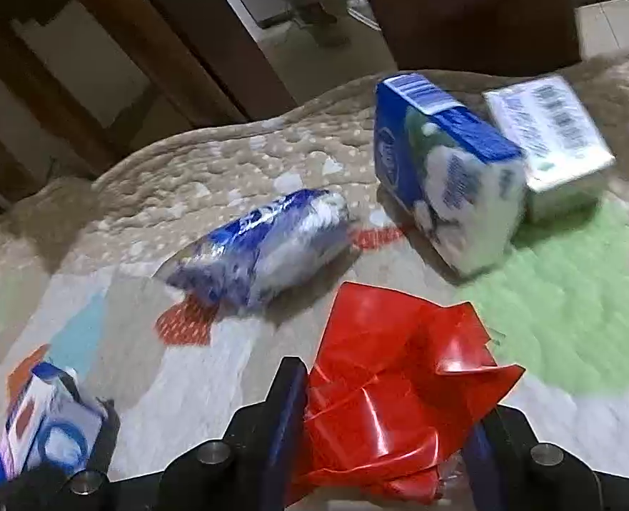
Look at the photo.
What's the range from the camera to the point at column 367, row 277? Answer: 19.1cm.
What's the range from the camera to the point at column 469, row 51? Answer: 17.7cm.
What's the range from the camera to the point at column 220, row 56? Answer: 27.3cm.
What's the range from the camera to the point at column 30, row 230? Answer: 42.7cm.
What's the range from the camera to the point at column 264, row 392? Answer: 18.2cm.
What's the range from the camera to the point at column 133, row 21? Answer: 21.0cm.
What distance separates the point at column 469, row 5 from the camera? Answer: 15.7cm.
